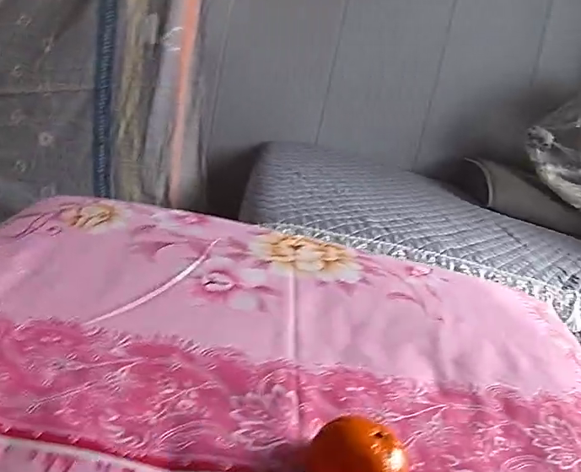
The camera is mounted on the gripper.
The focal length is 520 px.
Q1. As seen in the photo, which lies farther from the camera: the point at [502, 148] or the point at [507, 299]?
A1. The point at [502, 148].

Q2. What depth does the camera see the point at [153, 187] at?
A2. 1.46 metres.

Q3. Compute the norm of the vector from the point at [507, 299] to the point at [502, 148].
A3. 1.59 metres.

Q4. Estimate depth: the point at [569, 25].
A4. 1.82 metres.

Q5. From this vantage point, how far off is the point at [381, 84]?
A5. 1.91 metres.

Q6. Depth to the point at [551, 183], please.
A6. 1.77 metres.

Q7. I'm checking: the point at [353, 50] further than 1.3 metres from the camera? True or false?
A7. True.

